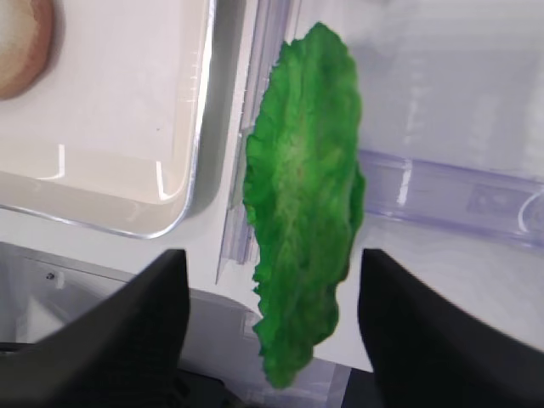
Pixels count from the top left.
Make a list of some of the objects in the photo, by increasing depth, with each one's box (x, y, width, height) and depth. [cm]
- brown round food item: [0, 0, 53, 99], 20.4 cm
- clear plastic container: [223, 0, 321, 264], 20.7 cm
- beige plastic tray: [0, 0, 214, 238], 23.1 cm
- clear plastic container: [0, 243, 351, 165], 54.3 cm

